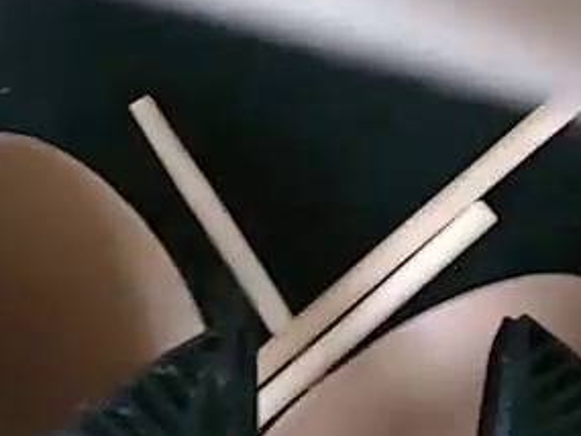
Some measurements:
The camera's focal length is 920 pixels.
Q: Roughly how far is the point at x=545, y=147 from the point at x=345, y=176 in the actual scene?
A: Around 4.0 centimeters, point to point.
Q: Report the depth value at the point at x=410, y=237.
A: The camera is 18.7 centimeters from the point at x=410, y=237.
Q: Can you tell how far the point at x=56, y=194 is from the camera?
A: Its depth is about 18.2 centimeters.
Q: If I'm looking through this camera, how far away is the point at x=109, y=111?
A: 18.9 centimeters.
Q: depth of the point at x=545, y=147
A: I'd say 18.0 centimeters.
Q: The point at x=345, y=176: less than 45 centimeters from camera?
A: yes
